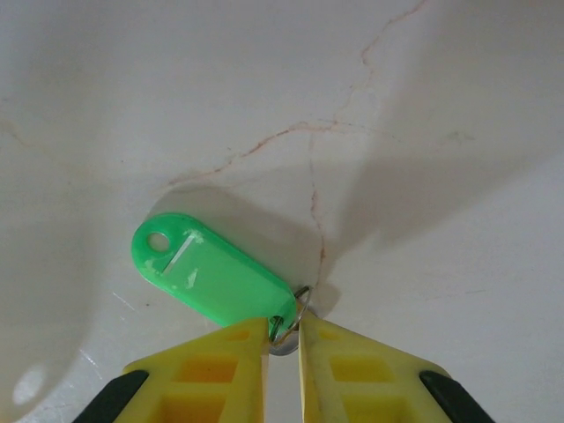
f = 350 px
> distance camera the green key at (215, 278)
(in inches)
The green key at (215, 278) sits about 3.6 in away.
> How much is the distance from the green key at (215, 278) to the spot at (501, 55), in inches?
My estimate is 3.4 in.
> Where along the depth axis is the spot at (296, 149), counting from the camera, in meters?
Roughly 0.084 m.
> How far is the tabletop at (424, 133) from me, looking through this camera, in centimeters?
Approximately 8.4 cm.
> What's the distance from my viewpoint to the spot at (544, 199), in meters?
Approximately 0.093 m.
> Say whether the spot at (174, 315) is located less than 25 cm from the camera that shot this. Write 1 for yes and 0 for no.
1
